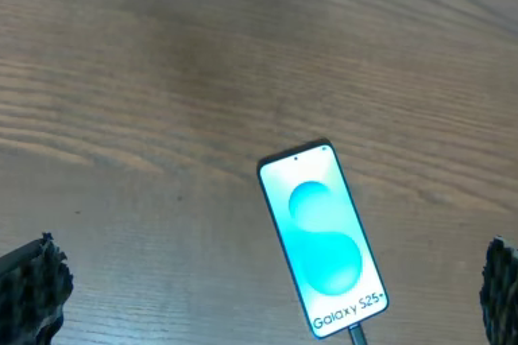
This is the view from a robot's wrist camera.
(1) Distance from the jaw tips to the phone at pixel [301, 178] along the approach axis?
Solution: Approximately 0.262 m
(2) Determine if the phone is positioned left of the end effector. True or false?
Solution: False
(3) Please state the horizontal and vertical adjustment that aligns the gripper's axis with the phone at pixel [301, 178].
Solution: 0.019 m to the right; 0.154 m down
